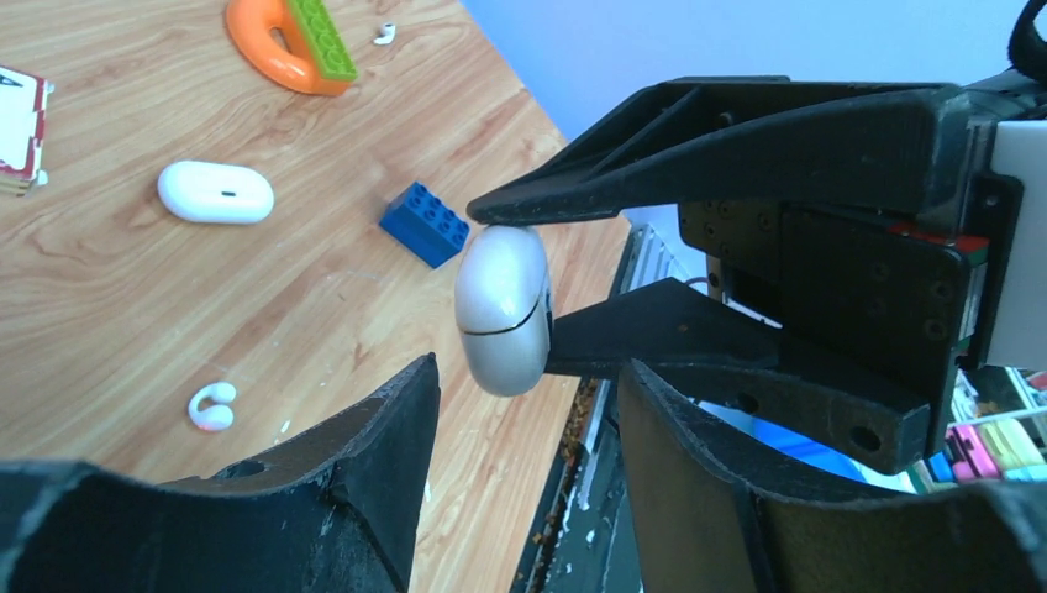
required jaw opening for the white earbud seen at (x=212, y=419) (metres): 0.02
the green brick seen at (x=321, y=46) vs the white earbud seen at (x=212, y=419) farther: green brick
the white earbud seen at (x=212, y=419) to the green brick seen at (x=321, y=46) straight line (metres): 0.31
